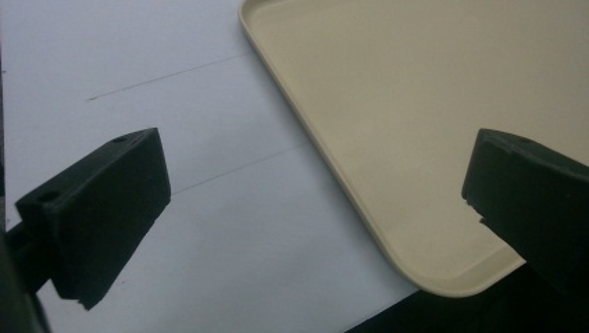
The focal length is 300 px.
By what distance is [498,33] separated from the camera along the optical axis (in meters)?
0.252

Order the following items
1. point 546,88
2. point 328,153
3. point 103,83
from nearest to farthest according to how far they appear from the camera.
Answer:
point 328,153 → point 103,83 → point 546,88

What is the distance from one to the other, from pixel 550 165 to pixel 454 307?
120 mm

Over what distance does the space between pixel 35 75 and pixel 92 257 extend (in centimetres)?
20.8

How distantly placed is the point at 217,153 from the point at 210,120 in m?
0.026

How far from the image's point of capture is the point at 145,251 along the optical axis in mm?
155

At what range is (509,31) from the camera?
25.5 centimetres

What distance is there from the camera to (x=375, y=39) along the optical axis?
0.785ft

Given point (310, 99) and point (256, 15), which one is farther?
point (256, 15)

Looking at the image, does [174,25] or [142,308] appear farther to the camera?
[174,25]

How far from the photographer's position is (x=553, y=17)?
265 mm

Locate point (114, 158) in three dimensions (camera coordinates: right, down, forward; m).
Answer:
(-0.040, -0.002, 0.067)

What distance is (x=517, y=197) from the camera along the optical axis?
7.0 centimetres

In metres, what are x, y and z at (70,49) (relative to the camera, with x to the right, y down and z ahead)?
(-0.160, -0.084, 0.214)

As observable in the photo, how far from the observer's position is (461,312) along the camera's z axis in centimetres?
15.2

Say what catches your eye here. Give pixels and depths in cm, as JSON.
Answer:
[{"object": "white sheet", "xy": [172, 139], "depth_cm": 18.7}, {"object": "beige tray", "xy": [417, 104], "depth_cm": 21.4}]

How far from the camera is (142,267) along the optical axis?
0.495 feet

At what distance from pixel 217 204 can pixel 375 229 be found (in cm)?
8.8
